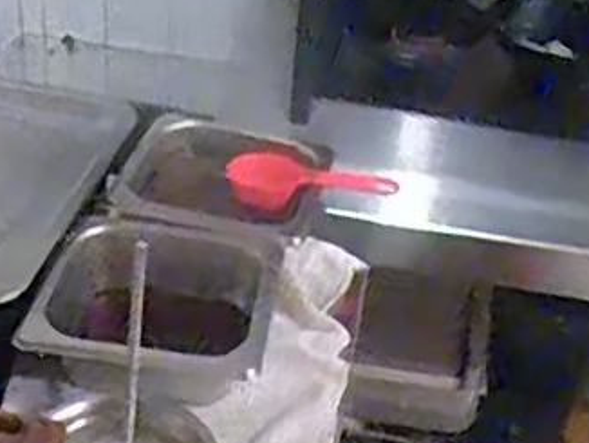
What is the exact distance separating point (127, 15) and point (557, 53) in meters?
0.703

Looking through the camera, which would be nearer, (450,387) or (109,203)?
(109,203)

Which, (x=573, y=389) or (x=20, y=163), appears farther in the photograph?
(x=573, y=389)

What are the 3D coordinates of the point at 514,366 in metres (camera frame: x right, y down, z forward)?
(0.282, 0.186, 1.345)

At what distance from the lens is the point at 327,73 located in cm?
123.3

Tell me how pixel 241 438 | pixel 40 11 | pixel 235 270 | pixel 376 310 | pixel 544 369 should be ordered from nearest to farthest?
pixel 241 438
pixel 235 270
pixel 376 310
pixel 544 369
pixel 40 11

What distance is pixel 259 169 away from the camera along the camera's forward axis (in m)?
0.909

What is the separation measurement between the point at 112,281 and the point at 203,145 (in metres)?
0.175

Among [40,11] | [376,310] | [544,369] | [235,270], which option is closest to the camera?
[235,270]

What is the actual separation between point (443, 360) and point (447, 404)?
2.07 inches

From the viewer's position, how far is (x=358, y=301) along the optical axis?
0.948m

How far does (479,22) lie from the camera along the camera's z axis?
1239 mm

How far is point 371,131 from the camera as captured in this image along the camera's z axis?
1.270m

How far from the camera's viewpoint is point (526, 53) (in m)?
1.215

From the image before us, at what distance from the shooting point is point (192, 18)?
1532 millimetres

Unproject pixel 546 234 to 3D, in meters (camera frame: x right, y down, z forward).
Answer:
(0.251, 0.013, 1.034)

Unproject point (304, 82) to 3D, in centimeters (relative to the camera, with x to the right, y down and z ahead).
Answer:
(1.2, -16.9, 125.9)

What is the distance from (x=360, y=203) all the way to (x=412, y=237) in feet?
0.232

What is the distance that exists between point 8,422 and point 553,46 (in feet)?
2.592

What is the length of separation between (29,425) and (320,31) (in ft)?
2.319

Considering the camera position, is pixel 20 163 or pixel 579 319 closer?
pixel 20 163

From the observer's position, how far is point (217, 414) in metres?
0.754

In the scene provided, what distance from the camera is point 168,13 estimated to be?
5.123 feet
